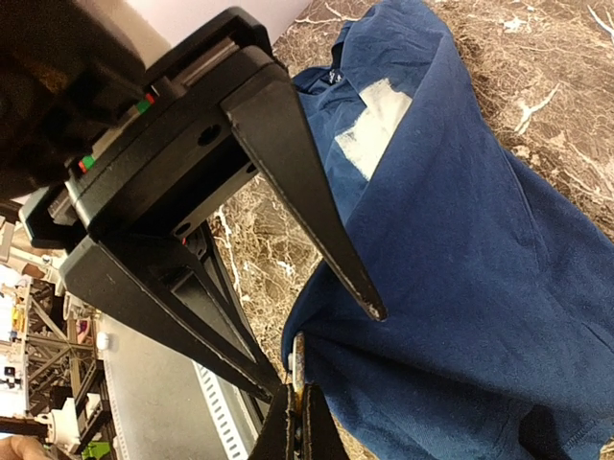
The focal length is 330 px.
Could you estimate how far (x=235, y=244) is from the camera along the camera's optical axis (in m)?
0.440

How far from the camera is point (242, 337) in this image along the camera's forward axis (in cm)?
11.4

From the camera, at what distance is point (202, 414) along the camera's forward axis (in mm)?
386

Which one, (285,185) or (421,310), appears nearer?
(285,185)

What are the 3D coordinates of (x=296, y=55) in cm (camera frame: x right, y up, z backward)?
(-0.2, 28.7, -48.5)

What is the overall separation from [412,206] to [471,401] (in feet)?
0.361

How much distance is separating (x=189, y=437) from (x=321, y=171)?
46.6cm

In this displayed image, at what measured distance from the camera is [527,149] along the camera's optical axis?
0.225m

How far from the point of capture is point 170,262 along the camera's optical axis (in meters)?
0.114

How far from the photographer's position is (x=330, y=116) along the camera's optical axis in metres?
0.349

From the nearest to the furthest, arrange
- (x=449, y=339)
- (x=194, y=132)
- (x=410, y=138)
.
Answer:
(x=194, y=132) → (x=449, y=339) → (x=410, y=138)

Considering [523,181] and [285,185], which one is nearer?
[285,185]

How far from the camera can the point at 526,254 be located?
0.188 metres

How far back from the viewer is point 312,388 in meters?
0.086

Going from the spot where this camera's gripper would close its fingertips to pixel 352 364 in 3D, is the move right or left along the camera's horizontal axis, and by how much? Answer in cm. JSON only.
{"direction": "right", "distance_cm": 2.2}

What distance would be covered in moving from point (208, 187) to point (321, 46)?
1.399ft

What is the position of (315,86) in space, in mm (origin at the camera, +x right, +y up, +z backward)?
(23, 190, -406)

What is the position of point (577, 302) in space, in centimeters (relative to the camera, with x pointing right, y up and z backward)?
(18.2, -4.7, -15.7)

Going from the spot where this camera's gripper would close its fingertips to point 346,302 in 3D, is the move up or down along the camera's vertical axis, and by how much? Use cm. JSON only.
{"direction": "up", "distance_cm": 2.5}

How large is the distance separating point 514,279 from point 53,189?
9.59 inches

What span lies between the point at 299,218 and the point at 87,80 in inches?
2.38

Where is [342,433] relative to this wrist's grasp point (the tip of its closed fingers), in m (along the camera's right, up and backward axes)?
(0.040, -0.132, -0.165)

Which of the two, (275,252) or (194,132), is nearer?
(194,132)

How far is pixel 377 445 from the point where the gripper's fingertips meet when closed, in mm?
70

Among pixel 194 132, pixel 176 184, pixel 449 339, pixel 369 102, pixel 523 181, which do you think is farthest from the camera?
pixel 369 102

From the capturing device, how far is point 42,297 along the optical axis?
2.766 metres

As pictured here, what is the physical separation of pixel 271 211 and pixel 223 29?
1.089 feet
